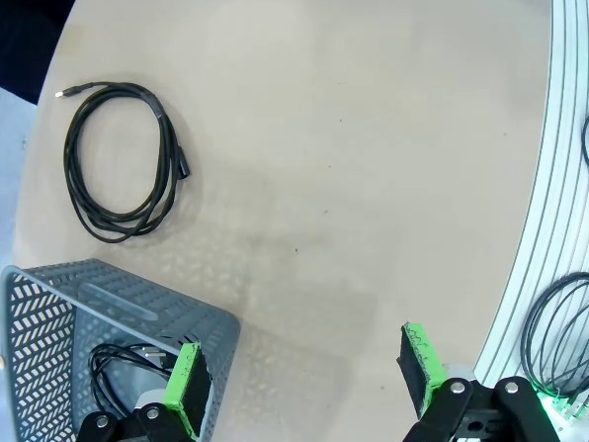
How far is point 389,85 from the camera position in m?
0.325

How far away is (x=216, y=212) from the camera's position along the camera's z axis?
34.9 cm

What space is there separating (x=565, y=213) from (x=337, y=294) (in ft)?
1.341

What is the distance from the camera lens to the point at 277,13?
0.328 metres

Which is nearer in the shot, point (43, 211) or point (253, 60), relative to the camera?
point (253, 60)

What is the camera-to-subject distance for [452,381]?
0.295 ft

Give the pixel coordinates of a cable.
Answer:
(133,370)

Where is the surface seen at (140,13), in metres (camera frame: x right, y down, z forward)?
(-0.178, -0.241, 0.339)

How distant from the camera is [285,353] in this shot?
0.353 metres

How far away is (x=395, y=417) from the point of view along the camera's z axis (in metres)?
0.349

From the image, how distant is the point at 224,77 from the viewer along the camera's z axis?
33.8 cm

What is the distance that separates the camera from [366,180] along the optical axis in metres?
0.334

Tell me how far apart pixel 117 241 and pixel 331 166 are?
0.230 m

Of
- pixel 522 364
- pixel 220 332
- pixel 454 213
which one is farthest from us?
pixel 522 364

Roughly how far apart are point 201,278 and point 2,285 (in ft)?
0.669

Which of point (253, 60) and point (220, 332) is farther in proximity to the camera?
point (253, 60)

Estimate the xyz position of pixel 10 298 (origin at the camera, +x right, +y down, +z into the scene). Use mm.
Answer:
(-267, 70, 254)

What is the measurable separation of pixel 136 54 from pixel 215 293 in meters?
0.276
